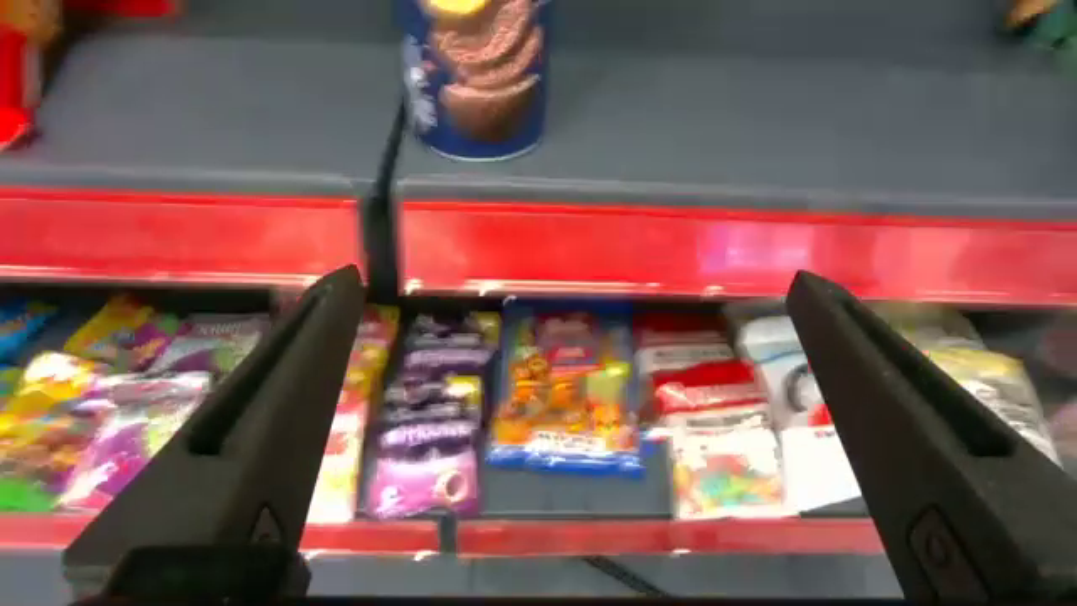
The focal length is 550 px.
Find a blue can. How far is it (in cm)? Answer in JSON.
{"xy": [477, 41], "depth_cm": 21.1}
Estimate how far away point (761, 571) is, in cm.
91.6
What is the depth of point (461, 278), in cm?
24.7
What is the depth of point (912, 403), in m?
0.09
